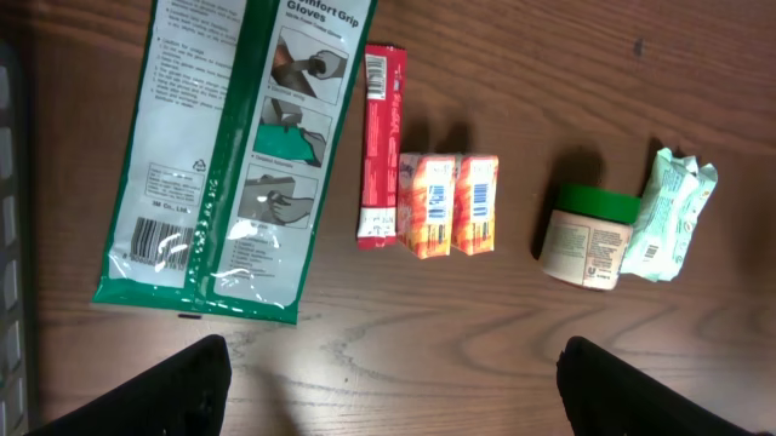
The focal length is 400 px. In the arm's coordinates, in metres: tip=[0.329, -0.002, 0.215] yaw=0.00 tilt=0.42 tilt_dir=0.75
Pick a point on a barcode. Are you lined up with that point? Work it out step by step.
Barcode: pixel (160, 237)
Where the gripper would land: (300, 216)
Gap right in the image ≈ -0.094 m
Gap up in the image ≈ -0.011 m
Image right, in the arm's axes = (cos(yaw), sin(yaw)) = (cos(0.00), sin(0.00)) = (1.000, 0.000)
Image up, in the arm's axes = (-sin(yaw), cos(yaw)) = (0.000, 1.000)
Move = gap right × image right + gap up × image up = -0.094 × (1.000, 0.000) + (-0.011) × (0.000, 1.000) = (-0.094, -0.011) m
Goal = tip + move = (0.329, -0.002) + (-0.094, -0.011) = (0.235, -0.013) m
Length of the move = √((-0.094)² + (-0.011)²) = 0.095 m
Lined up (within 0.02 m)? 0.095 ≥ 0.02, so no
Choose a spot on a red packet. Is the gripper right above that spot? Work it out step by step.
Red packet: pixel (383, 56)
Where the gripper would land: (300, 216)
Gap right in the image ≈ 0.065 m
Gap up in the image ≈ 0.119 m
Image right, in the arm's axes = (cos(yaw), sin(yaw)) = (cos(0.00), sin(0.00)) = (1.000, 0.000)
Image up, in the arm's axes = (-sin(yaw), cos(yaw)) = (0.000, 1.000)
Move = gap right × image right + gap up × image up = 0.065 × (1.000, 0.000) + 0.119 × (0.000, 1.000) = (0.065, 0.119) m
Goal = tip + move = (0.329, -0.002) + (0.065, 0.119) = (0.394, 0.117) m
Length of the move = √(0.065² + 0.119²) = 0.136 m
Lined up (within 0.02 m)? 0.136 ≥ 0.02, so no
